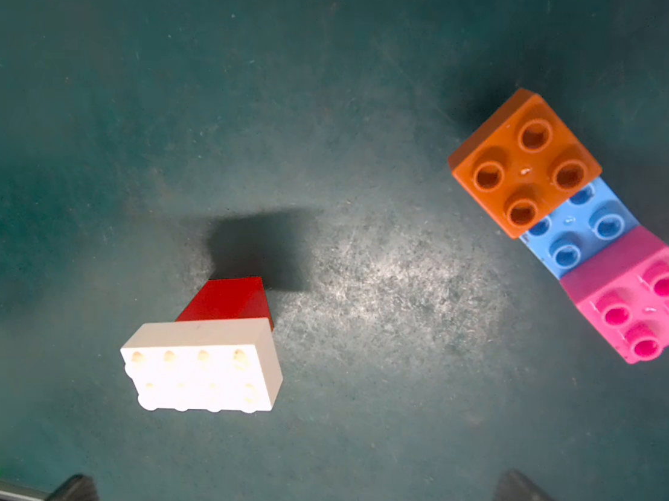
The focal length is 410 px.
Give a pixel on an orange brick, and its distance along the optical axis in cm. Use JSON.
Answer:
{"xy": [525, 166], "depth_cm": 13.8}

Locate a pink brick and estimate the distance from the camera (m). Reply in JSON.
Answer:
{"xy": [644, 304], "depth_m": 0.152}

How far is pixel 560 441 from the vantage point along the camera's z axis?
0.744ft

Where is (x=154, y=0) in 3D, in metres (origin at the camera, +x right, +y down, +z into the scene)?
(-0.077, -0.099, 0.168)

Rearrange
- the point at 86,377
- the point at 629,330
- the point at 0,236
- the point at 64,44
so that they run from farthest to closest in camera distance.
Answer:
the point at 86,377
the point at 0,236
the point at 64,44
the point at 629,330

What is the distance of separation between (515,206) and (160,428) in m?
0.259

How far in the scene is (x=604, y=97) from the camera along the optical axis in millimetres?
165

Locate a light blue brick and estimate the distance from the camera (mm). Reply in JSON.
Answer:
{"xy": [582, 228], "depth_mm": 164}

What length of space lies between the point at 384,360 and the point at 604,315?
0.337ft

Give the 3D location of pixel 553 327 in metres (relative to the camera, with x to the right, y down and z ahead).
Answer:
(0.099, 0.034, 0.202)

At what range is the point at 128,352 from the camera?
16.8 cm

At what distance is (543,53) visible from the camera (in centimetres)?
16.2

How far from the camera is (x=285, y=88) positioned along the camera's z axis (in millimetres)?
176

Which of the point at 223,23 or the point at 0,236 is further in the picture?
the point at 0,236

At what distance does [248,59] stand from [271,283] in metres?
0.101

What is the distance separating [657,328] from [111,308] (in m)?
0.261

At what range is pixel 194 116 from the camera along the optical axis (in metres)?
0.184

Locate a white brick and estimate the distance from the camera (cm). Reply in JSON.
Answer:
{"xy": [202, 371], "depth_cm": 16.5}

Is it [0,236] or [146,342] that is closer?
[146,342]

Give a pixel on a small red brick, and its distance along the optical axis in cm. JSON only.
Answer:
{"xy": [230, 300], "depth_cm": 19.5}

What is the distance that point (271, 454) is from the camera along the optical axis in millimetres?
264

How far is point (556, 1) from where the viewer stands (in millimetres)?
156
